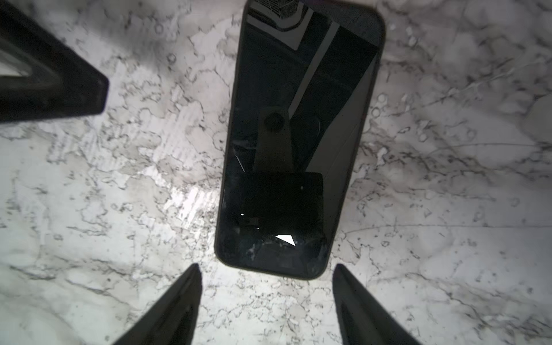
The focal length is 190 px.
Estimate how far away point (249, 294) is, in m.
0.139
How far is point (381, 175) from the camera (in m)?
0.122
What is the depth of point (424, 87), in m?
0.113
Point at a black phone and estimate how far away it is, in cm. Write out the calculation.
Location: (311, 44)
Opposite edges: (229, 125), (357, 146)
Size in the image = sqrt((357 - 229)^2 + (146 - 125)^2) = 130 px
True size: about 8.0 cm
Depth = focal length * true size / size in the image = 190 * 8.0 / 130 = 11.7 cm
